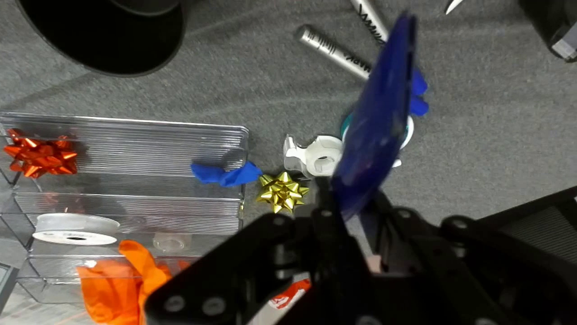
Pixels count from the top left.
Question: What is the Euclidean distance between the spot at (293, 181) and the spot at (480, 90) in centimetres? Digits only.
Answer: 23.5

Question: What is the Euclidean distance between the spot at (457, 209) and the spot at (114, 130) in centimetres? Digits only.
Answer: 49.5

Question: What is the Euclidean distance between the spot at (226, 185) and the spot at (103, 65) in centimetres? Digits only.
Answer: 20.7

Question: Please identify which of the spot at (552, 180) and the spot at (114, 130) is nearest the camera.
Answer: spot at (114, 130)

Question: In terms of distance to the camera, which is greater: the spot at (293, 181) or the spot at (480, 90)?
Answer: spot at (293, 181)

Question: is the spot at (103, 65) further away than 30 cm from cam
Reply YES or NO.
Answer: NO

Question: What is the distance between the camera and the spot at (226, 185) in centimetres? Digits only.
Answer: 38.2

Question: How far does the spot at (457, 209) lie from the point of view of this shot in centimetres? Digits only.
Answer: 52.3

